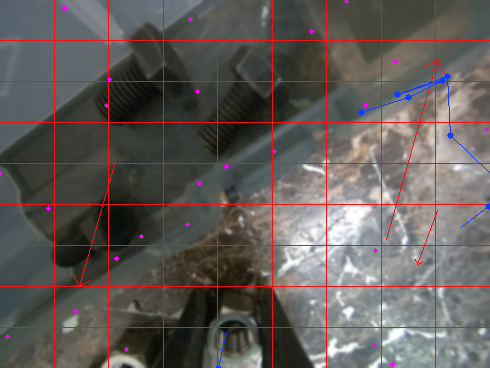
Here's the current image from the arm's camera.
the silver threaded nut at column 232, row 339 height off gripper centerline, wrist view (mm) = down by 8
